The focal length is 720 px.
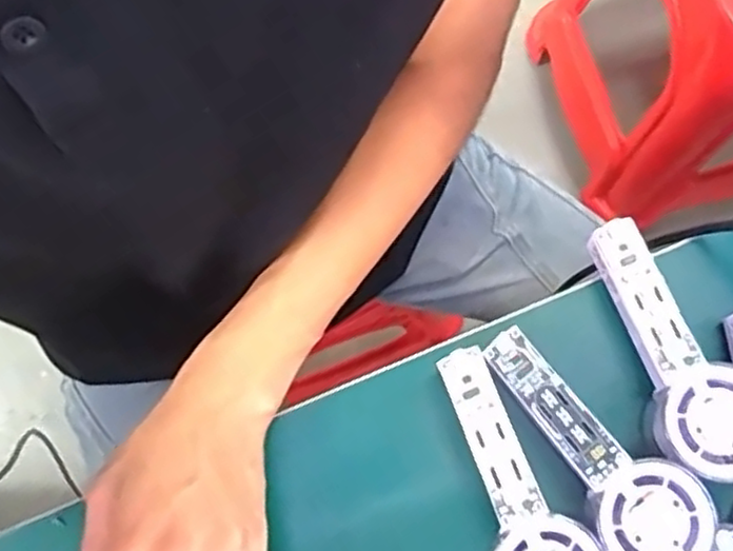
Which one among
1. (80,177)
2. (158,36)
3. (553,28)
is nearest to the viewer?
(158,36)

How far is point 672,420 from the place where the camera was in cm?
36.2

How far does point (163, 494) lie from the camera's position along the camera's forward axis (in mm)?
381

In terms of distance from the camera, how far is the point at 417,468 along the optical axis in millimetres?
433

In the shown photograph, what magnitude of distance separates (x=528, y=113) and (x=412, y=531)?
91.5cm

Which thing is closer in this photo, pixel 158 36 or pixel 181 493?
pixel 158 36

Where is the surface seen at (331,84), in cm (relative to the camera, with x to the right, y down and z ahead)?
(-1.4, -7.9, 30.0)

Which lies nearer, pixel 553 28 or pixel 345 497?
pixel 345 497

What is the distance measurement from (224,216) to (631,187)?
0.84 m

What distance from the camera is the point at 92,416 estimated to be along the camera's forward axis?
0.61 meters

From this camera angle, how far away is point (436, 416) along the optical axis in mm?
432

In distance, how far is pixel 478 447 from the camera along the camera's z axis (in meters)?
0.38

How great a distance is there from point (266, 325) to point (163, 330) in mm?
115

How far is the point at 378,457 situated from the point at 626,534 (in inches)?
5.86

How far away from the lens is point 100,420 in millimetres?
608

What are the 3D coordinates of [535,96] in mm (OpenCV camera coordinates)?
(291, -308, 1207)

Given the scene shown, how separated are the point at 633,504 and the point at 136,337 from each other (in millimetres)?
328

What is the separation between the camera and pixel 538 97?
120.6 centimetres

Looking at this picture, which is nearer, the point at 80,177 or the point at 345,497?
the point at 80,177

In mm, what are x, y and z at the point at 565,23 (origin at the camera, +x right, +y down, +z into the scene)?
(302, -384, 1058)

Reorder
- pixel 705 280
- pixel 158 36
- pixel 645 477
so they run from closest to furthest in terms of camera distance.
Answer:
pixel 158 36 < pixel 645 477 < pixel 705 280

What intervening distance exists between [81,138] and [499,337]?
236 millimetres

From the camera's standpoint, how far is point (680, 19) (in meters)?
0.77
